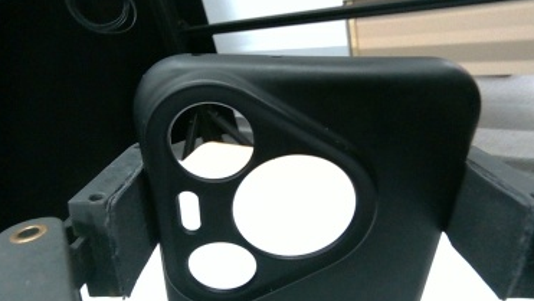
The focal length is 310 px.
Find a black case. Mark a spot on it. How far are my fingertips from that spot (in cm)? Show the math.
Where the fingertips would meet: pixel (293, 150), depth ≈ 11.2 cm
Black case: pixel (377, 114), depth ≈ 7.0 cm
Forward = object depth − fingertip depth = 7.0 − 11.2 = -4.2 cm
Right of the fingertips ≈ 1.6 cm
Down from the fingertips ≈ -1.1 cm
Total distance = √(forward² + right² + down²) = √((-4.2)² + 1.6² + (-1.1)²) = 4.6 cm
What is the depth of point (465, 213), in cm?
7.7
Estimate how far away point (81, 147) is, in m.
1.309
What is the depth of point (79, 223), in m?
0.064
